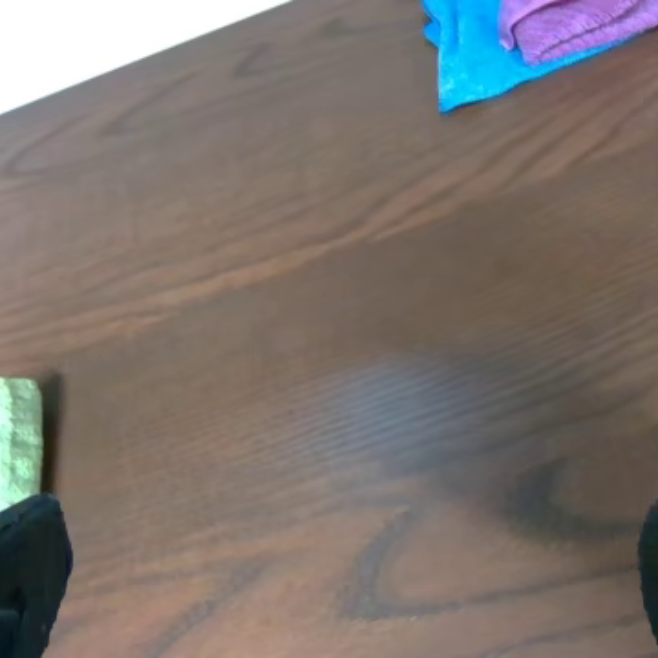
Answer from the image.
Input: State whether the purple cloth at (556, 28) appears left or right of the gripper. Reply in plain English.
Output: Pretty sure it's right.
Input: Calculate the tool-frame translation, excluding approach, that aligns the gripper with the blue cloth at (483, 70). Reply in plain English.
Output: Roughly 4.0 in to the right and 2.4 in up.
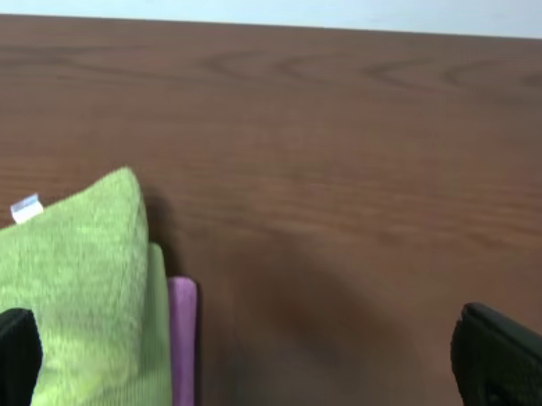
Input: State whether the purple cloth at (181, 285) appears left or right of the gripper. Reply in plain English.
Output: Pretty sure it's left.
